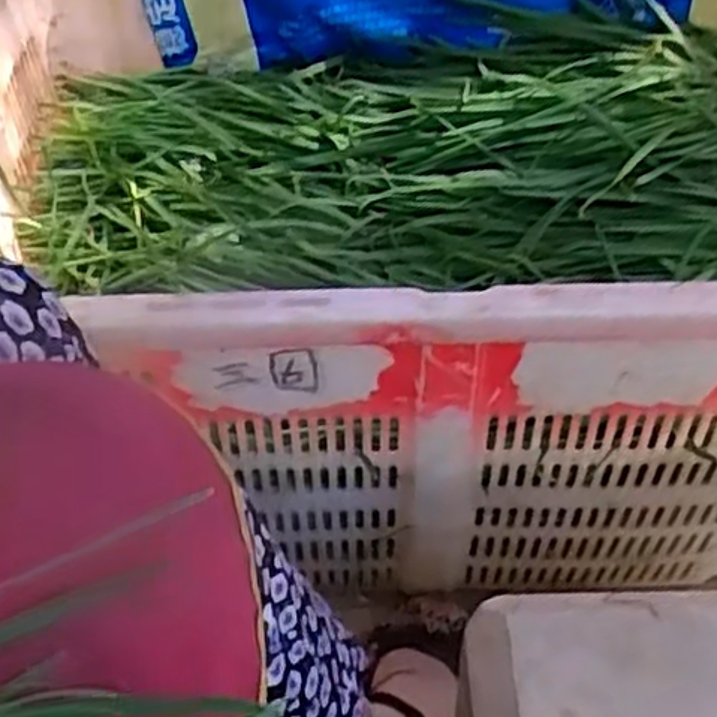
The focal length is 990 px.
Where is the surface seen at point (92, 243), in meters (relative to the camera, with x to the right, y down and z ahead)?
(-0.202, -0.087, 0.737)

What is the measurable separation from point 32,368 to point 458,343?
259mm

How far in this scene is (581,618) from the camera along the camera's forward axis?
1.561ft

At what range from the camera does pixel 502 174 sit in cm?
77.0

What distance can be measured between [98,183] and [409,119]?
256 millimetres

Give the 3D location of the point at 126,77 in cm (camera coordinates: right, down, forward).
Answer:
(-20.6, -24.9, 85.3)

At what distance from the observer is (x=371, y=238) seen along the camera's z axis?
73.9 centimetres

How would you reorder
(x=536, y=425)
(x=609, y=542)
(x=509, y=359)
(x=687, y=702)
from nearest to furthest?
(x=687, y=702) → (x=509, y=359) → (x=536, y=425) → (x=609, y=542)

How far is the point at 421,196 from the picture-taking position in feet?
2.483

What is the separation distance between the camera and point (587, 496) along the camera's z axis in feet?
2.199

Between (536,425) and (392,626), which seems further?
(392,626)

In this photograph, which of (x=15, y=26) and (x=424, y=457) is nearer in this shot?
(x=424, y=457)

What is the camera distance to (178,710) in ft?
0.931

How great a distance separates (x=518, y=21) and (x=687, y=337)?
441 millimetres

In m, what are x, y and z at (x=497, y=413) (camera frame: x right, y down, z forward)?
(0.084, 0.033, 0.600)

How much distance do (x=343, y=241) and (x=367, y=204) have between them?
4.1cm

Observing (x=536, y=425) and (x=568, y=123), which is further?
(x=568, y=123)

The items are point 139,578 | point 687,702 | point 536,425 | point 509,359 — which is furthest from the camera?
point 536,425

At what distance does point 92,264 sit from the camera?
723 millimetres

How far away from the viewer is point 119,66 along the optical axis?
869 millimetres

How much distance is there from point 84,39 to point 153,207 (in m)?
0.201

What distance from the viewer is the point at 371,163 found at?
78.1 cm

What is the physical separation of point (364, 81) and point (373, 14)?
0.062 m
